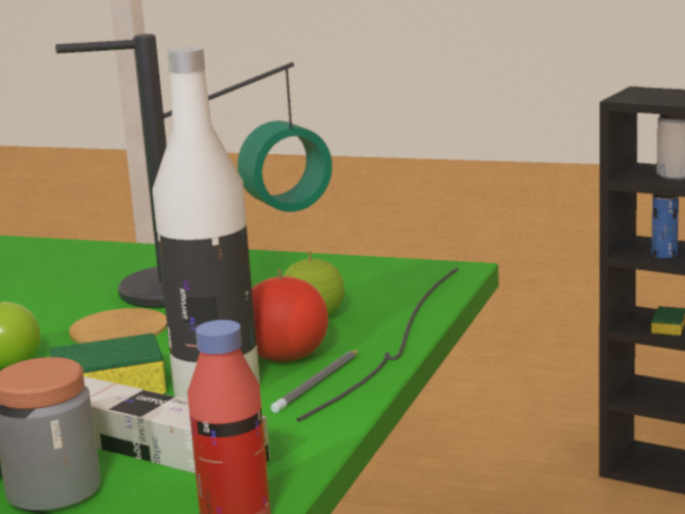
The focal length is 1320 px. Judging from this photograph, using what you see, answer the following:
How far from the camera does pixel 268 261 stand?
4.975 feet

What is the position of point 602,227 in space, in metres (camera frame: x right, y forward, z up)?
(0.537, 2.707, 0.060)

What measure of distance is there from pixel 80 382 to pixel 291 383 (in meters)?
0.255

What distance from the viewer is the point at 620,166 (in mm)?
2724

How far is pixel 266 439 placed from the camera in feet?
3.358

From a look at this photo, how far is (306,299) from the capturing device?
1.193 meters

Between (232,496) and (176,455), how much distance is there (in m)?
0.124

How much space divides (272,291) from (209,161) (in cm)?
15.9

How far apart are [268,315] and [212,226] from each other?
0.127 metres

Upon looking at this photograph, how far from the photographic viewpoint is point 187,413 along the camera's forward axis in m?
1.033

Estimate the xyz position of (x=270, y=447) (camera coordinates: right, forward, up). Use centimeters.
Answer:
(-5.7, 105.3, -15.2)

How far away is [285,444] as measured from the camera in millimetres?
1057

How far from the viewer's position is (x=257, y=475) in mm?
915

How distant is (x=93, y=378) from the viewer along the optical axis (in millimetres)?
1113

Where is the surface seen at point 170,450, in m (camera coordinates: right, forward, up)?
(-0.133, 1.024, -0.149)

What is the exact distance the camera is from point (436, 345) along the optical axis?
1249 millimetres

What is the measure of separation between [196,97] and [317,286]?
0.920 ft

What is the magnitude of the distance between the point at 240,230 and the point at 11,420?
262mm
